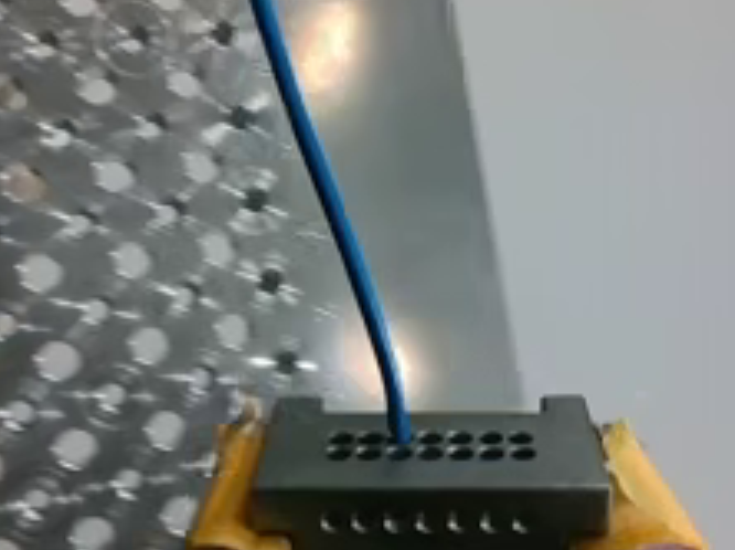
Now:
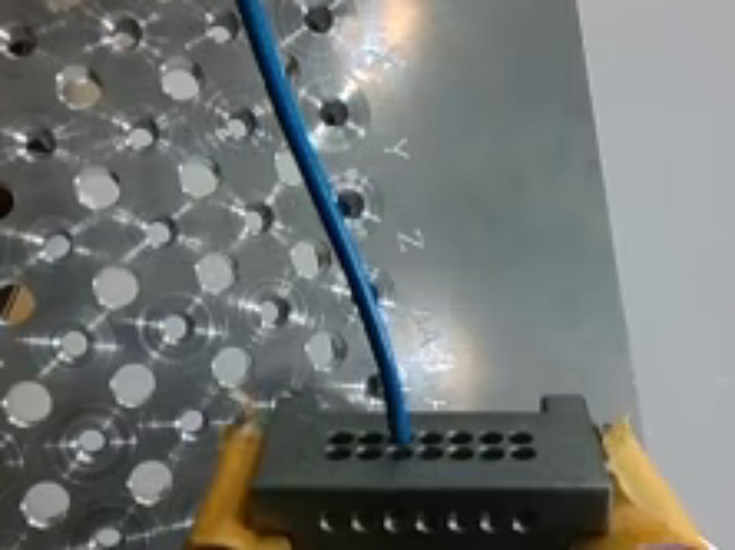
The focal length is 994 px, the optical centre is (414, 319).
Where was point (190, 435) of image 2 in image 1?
[127, 493]
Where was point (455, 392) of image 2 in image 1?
hidden
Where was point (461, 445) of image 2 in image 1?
on the gripper
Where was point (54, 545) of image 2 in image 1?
out of view
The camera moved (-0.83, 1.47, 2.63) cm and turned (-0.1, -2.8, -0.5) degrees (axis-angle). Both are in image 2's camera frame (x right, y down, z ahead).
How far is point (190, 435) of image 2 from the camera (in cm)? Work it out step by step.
Same point in image 1: (127, 493)
Lens distortion: small
With the camera's turn undone = (127, 493) rotated by (0.1, 2.8, 0.5) degrees = (178, 487)
Parallax in y = 487 - 435 = 52 px
Pixels from centre = 487 - 319 = 168 px
Depth = (focal length * move down - pixels from centre * move ahead) / parallax = (994 * 1.47 - 168 * 2.63) / 52 = (1461.18 - 441.84) / 52 = 1019.34 / 52 = 19.6 cm
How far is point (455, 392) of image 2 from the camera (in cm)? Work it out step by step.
Same point in image 1: hidden, so can't triangulate
Estimated depth: about 22.2 cm
